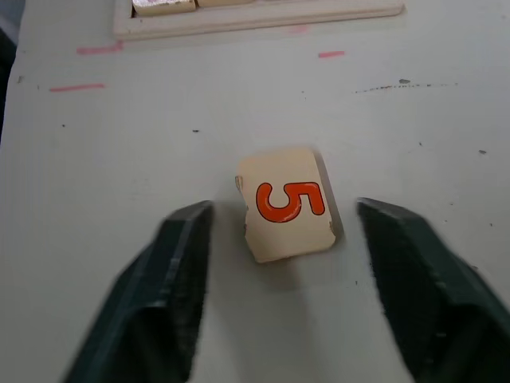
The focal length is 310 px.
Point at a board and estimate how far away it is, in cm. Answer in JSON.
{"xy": [260, 13], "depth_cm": 13.6}
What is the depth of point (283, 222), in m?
0.100
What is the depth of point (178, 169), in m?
0.111
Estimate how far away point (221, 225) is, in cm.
10.3
